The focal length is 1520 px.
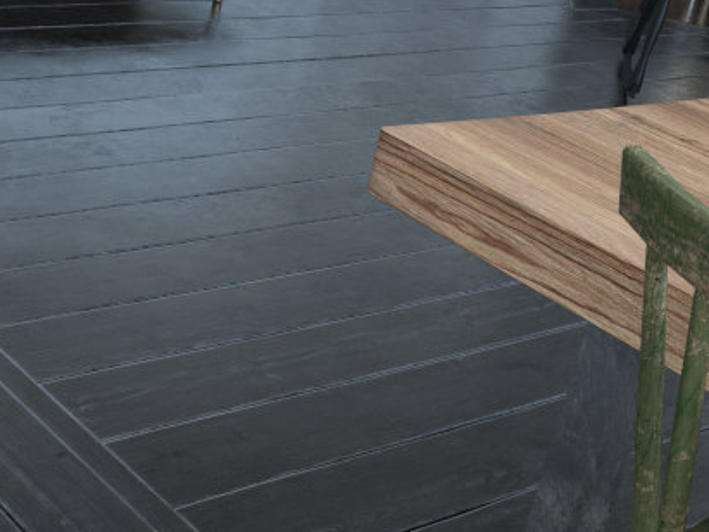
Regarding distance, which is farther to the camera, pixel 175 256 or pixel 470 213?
pixel 175 256

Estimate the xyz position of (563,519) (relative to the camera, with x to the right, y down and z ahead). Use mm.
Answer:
(211, 257, 1597)

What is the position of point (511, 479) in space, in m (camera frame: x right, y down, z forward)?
(0.23, 0.31, 2.29)

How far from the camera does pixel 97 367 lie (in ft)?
7.60

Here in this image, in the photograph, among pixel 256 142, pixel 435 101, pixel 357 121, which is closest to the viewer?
pixel 256 142

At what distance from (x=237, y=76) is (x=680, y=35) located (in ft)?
6.54

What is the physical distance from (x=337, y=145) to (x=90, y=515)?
5.47 feet

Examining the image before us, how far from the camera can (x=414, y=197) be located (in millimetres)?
1326

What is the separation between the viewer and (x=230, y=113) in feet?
11.6

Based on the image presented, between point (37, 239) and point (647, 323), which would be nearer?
point (647, 323)

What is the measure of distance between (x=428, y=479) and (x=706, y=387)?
1128 millimetres

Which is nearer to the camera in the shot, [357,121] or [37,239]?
[37,239]

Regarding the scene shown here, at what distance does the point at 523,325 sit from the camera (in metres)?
2.80

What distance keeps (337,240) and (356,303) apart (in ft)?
0.89

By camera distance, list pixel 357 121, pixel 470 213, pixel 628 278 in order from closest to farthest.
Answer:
pixel 628 278 → pixel 470 213 → pixel 357 121

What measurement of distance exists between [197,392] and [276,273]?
503 millimetres

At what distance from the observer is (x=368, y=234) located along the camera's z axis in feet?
9.97

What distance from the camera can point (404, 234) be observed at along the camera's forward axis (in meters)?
3.08

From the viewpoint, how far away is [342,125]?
11.9 feet

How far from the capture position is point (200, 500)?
2.06 metres

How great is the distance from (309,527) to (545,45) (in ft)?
9.63

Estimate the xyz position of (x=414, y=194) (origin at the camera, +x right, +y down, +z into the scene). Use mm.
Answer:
(51, -62, 1326)

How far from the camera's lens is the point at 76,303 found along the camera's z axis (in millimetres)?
2496
